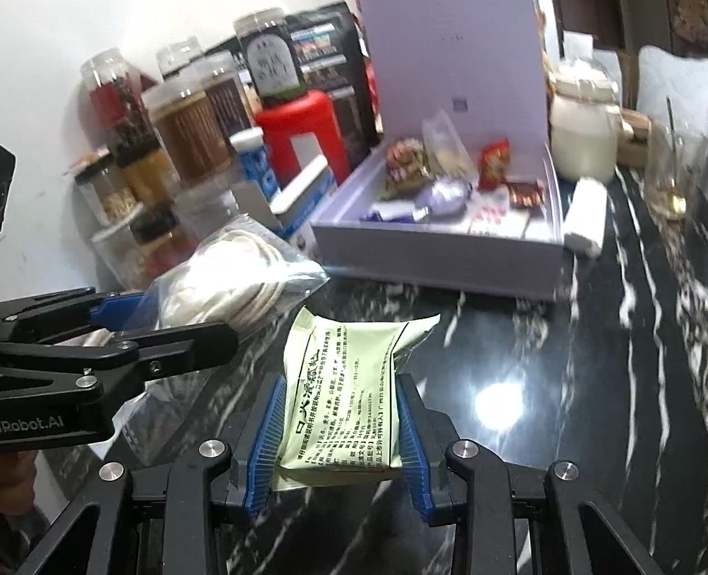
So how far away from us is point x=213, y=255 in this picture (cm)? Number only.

16

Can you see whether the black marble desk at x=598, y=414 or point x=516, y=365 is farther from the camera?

point x=516, y=365

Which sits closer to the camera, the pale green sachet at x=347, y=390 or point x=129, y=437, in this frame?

pale green sachet at x=347, y=390

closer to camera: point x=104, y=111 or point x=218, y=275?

point x=218, y=275

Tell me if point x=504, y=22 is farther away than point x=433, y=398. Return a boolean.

True

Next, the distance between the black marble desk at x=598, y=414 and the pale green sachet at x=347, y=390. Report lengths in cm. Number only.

18

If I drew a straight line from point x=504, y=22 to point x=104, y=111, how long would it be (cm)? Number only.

49

